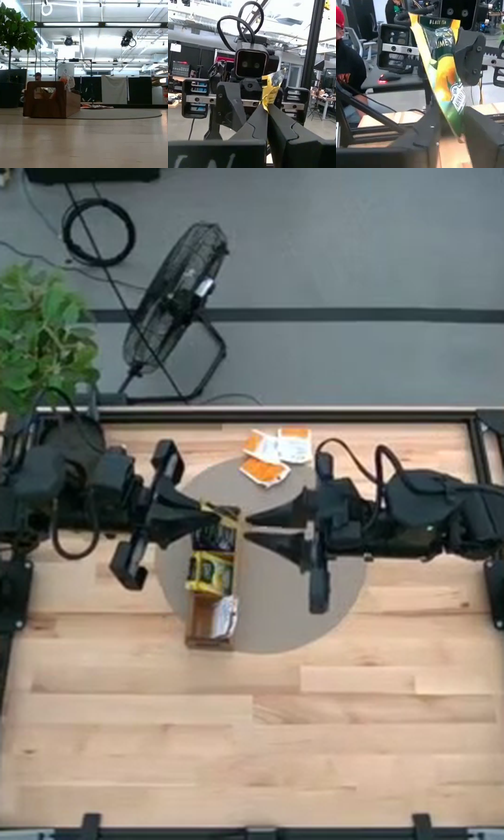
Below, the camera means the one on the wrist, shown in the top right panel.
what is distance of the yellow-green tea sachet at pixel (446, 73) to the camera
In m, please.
0.100 meters
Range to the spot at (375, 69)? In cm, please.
115.4 centimeters
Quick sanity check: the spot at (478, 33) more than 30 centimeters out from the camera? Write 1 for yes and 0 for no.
0
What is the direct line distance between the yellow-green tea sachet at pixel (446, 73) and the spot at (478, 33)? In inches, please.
4.0 inches
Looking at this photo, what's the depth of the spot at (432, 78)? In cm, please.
9.7 centimeters
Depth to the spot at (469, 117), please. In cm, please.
9.1 centimeters
